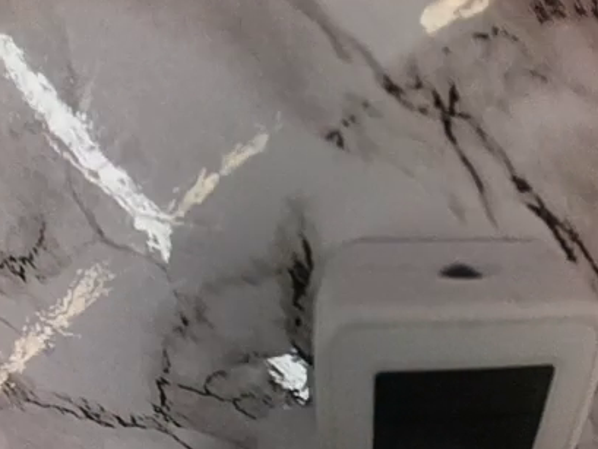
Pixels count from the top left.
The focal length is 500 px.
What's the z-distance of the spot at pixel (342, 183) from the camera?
2.6 in
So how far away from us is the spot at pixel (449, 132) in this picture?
2.4 in
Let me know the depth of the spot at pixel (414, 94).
2.4 in
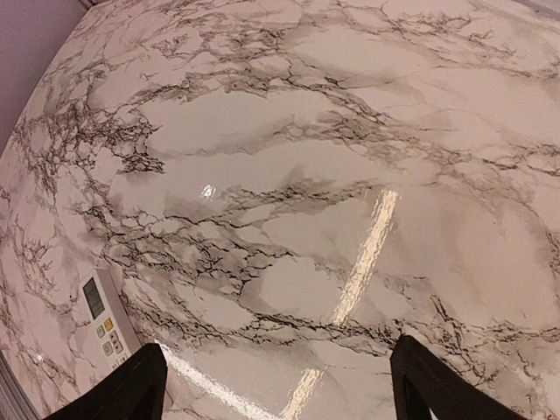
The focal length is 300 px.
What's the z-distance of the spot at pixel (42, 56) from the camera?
21.1 in
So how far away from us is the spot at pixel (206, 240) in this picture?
9.6 in
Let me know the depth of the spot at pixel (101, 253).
11.1 in
